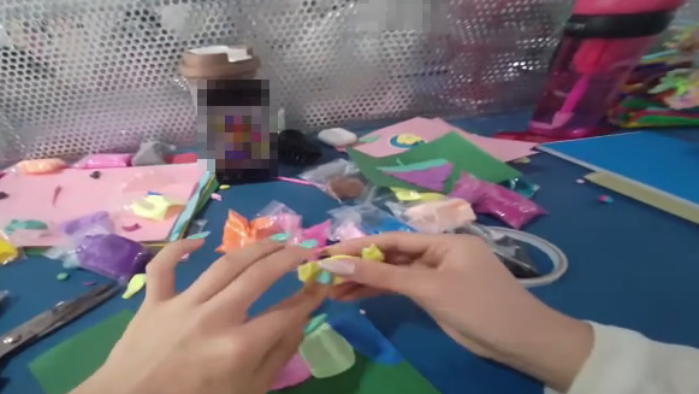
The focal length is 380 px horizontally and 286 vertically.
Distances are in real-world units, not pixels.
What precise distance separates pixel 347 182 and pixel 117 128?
0.37m

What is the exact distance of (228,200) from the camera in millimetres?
424

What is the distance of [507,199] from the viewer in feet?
1.37

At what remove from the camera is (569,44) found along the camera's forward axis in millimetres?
616

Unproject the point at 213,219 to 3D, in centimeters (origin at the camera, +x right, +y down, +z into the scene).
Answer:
(-14.1, 3.0, 38.0)

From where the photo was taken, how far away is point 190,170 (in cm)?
47.0

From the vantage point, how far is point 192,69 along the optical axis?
410 millimetres

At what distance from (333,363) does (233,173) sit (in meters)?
0.32

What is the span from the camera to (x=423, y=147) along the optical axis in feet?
1.75

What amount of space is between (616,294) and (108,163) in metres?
0.58

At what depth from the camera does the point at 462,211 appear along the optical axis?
38.2cm

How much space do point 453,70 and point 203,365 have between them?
0.73 m

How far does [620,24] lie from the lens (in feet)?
1.84

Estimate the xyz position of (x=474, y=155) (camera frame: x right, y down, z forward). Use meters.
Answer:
(0.131, -0.059, 0.495)

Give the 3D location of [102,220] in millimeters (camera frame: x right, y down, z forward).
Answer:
(-251, 29, 343)

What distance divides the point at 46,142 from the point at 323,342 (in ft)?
1.89

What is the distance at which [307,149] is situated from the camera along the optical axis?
529 mm
